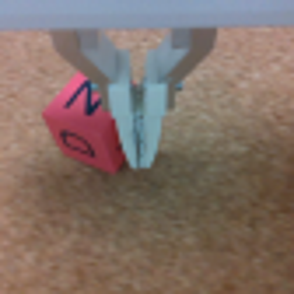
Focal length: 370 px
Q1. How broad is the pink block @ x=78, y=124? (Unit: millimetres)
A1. Looks like 46 millimetres.

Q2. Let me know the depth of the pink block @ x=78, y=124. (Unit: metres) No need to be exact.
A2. The depth is 0.17 metres.

